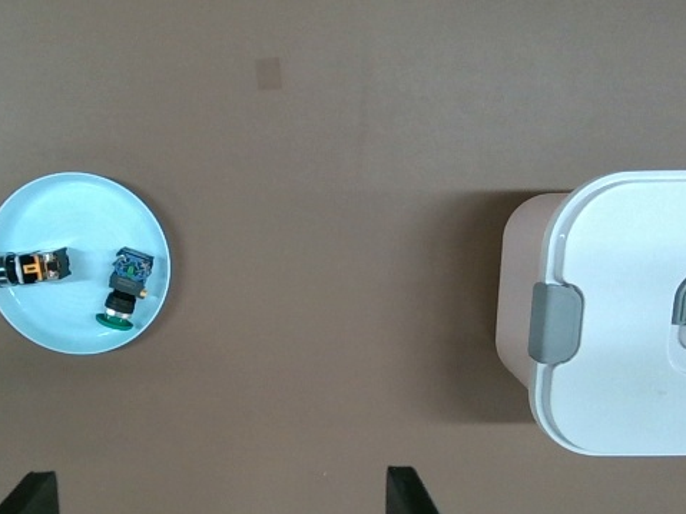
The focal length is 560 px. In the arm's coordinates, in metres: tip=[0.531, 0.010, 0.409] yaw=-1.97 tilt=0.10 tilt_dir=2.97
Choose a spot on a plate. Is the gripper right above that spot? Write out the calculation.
Plate: at (82, 212)
Going straight down, the gripper lands at: (241, 253)
Gap right in the image: about -0.161 m
Gap up in the image: about 0.046 m
Image right, in the arm's axes = (cos(yaw), sin(yaw)) = (cos(-1.97), sin(-1.97)) = (-0.389, -0.921)
Image up, in the arm's axes = (-sin(yaw), cos(yaw)) = (0.921, -0.389)
Move = gap right * image right + gap up * image up = -0.161 * (-0.389, -0.921) + 0.046 * (0.921, -0.389) = (0.105, 0.130) m
Target = tip + move = (0.531, 0.010) + (0.105, 0.130) = (0.636, 0.140) m
Length of the move = sqrt(0.105^2 + 0.130^2) = 0.167 m
Lined up (within 0.02 m)? 0.167 >= 0.02, so no
